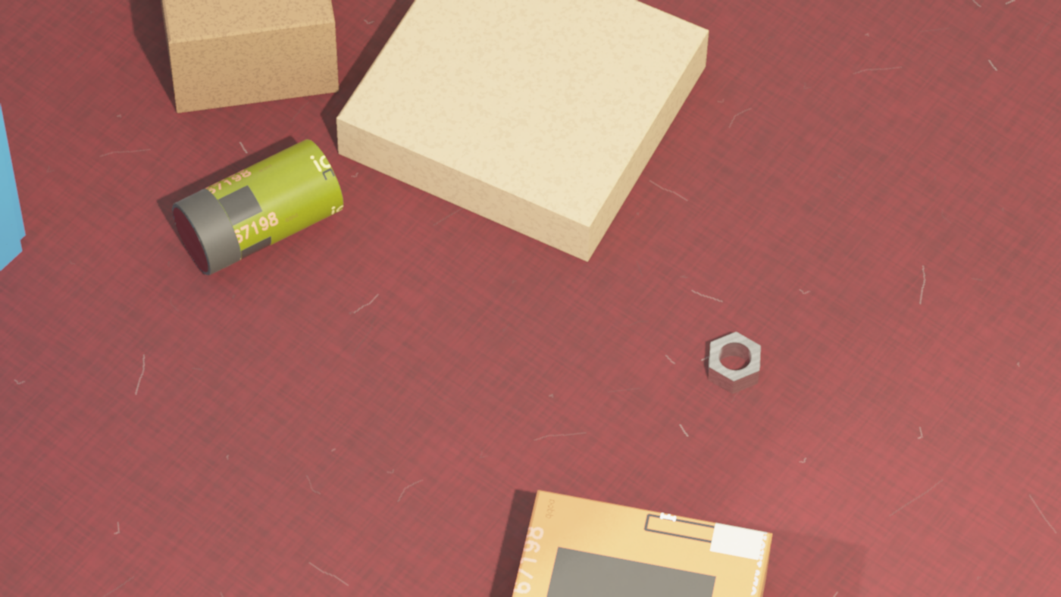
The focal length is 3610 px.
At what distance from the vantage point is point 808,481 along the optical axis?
114.3cm

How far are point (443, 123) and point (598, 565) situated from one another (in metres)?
0.176

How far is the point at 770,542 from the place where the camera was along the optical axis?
3.601ft

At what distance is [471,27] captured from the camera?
1210mm

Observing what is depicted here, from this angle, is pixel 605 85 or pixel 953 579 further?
pixel 605 85

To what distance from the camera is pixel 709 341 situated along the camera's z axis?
1.171 meters

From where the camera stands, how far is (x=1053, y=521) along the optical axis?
1.137m

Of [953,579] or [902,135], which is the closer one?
[953,579]

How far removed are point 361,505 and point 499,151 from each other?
0.427ft

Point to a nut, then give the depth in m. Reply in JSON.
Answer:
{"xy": [738, 349], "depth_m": 1.164}

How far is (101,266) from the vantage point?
3.883 feet

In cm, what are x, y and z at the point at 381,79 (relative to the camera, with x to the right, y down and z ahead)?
(-4.9, -7.3, 119.8)

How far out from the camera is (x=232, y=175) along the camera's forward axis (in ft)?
3.870

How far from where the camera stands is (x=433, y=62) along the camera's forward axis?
120.2 cm

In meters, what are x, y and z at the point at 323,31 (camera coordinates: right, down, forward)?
(-0.068, -0.088, 1.192)

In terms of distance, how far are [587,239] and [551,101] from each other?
0.051m

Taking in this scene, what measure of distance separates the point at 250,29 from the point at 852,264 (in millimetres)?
212
